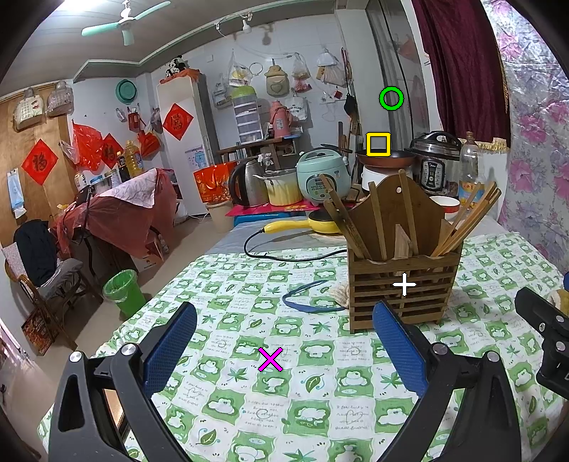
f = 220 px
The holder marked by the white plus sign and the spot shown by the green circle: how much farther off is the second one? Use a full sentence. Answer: The extra depth of the spot shown by the green circle over the holder marked by the white plus sign is 1429 mm.
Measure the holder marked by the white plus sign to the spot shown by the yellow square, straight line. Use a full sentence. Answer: The holder marked by the white plus sign and the spot shown by the yellow square are 2124 mm apart.
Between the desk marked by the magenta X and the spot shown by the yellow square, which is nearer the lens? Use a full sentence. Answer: Between the spot shown by the yellow square and the desk marked by the magenta X, the one closer to the camera is the desk marked by the magenta X.
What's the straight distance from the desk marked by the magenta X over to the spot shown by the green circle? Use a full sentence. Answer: The distance from the desk marked by the magenta X to the spot shown by the green circle is 2385 mm.
